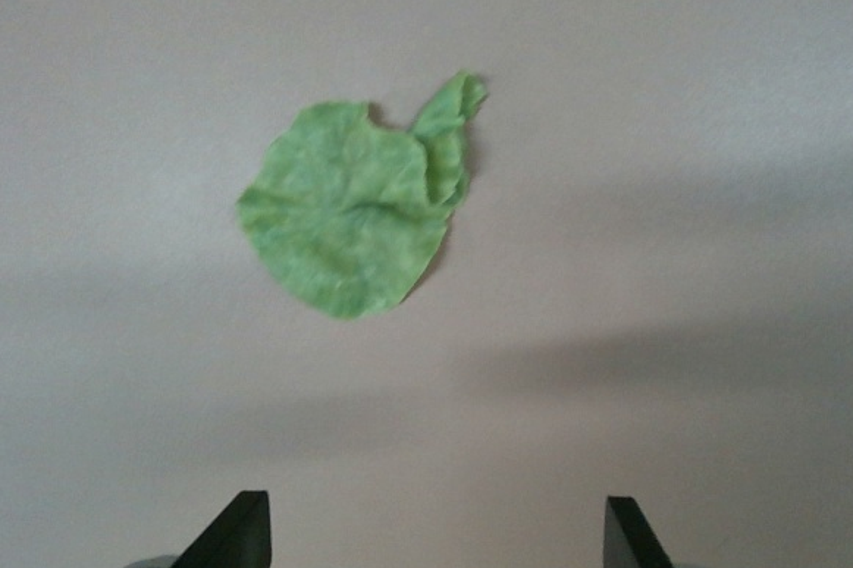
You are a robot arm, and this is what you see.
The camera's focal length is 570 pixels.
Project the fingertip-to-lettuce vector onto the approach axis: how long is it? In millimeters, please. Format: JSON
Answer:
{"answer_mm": 149}
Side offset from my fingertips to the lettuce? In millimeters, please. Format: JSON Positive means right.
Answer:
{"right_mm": -55}
